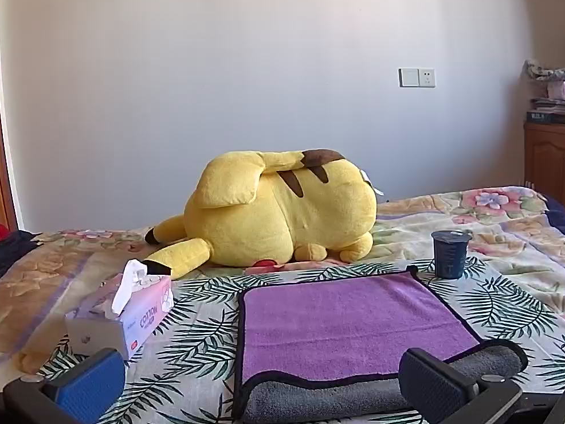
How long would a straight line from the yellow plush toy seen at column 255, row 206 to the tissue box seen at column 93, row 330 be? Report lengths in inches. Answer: 16.2 inches
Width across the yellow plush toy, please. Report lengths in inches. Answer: 8.3 inches
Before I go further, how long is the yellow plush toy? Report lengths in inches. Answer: 17.8 inches
